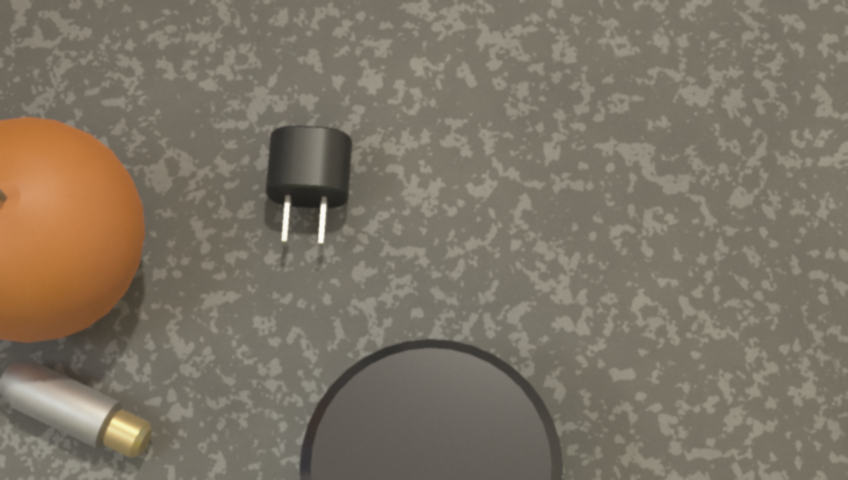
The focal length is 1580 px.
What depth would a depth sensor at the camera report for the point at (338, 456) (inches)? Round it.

20 in

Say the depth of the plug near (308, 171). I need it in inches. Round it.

21 in

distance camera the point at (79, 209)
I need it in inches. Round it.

20 in

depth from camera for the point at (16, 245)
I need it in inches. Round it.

19 in

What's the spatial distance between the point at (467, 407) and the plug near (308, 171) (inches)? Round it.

4 in

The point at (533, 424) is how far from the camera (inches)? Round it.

20 in

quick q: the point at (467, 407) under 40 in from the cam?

yes

